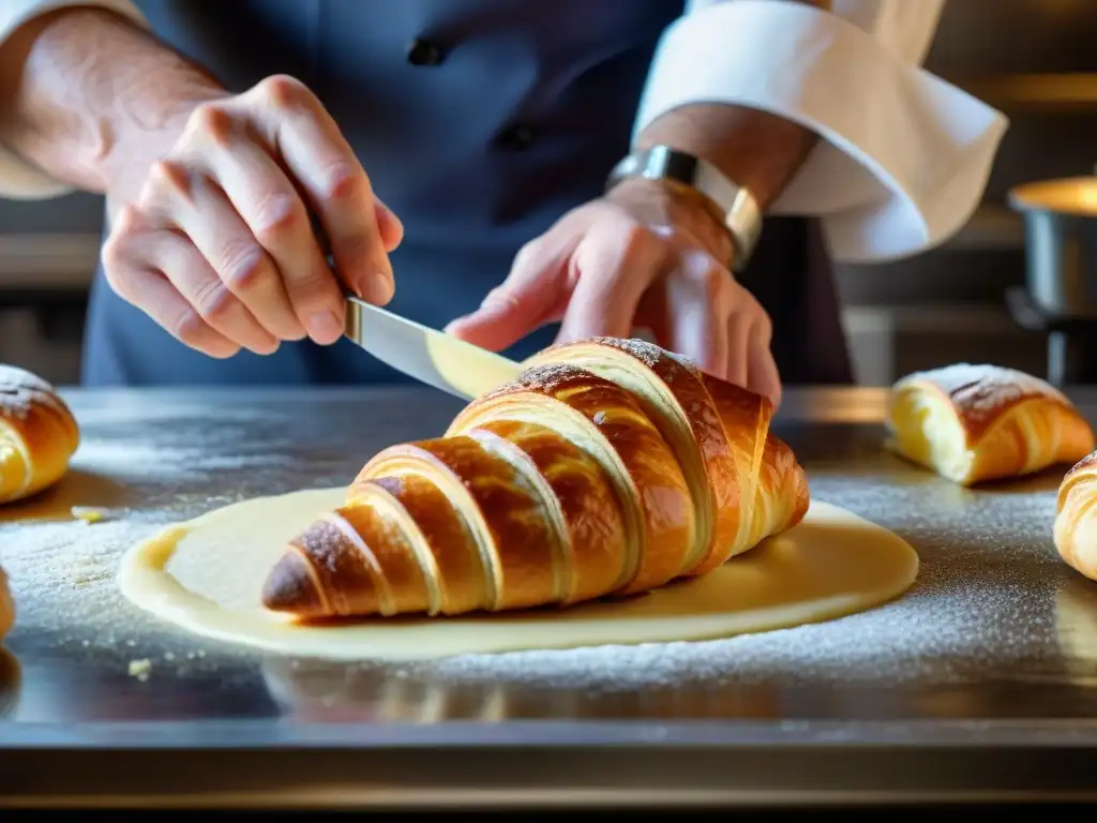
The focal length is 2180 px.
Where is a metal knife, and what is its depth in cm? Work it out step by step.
Position in the image: (425, 353)
Opposite edges: (347, 319), (502, 383)
Size in the image = √((502 - 347)² + (383 - 319)²) = 168 px
Physical size ≈ 6.3 cm
Distance = focal length × physical size / size in the image = 2180 × 6.3 / 168 = 81.8 cm
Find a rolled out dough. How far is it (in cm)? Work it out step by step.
Position in the image: (690, 609)
Opposite edges: (125, 593), (915, 577)
Size in the image = √((915 - 125)² + (593 - 577)²) = 790 px
Physical size ≈ 26.0 cm
Distance = focal length × physical size / size in the image = 2180 × 26.0 / 790 = 71.7 cm
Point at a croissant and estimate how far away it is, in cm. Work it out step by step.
Position in the image: (553, 493)
Opposite edges: (268, 577), (777, 440)
Size in the image = √((777 - 268)² + (577 - 440)²) = 527 px
Physical size ≈ 16.8 cm
Distance = focal length × physical size / size in the image = 2180 × 16.8 / 527 = 69.5 cm
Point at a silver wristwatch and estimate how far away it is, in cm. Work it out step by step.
Position in the image: (704, 185)
Opposite edges: (634, 151), (761, 230)
Size in the image = √((761 - 634)² + (230 - 151)²) = 150 px
Physical size ≈ 6.3 cm
Distance = focal length × physical size / size in the image = 2180 × 6.3 / 150 = 91.6 cm
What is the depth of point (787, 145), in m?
0.963
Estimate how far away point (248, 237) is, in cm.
78.0
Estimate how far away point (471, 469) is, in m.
0.688
